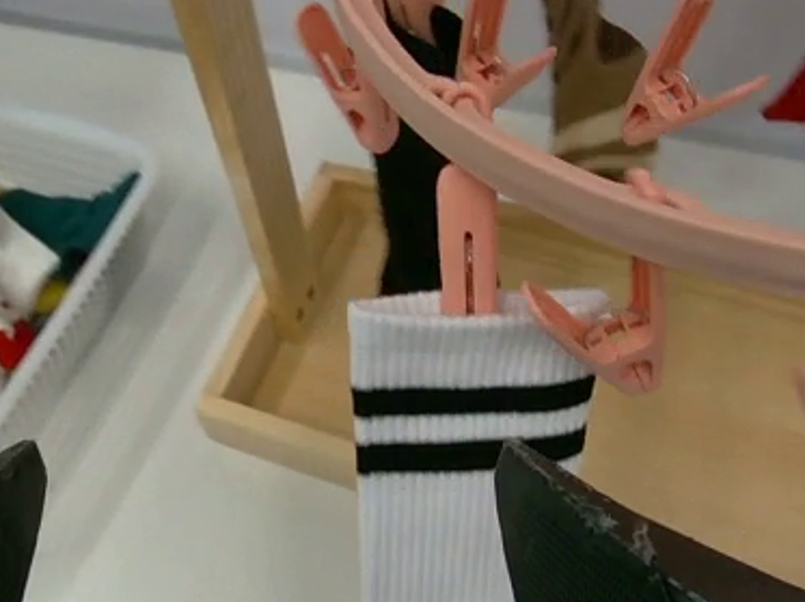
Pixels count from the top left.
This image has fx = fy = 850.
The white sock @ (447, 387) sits 101 millimeters from the gripper's fingertips.
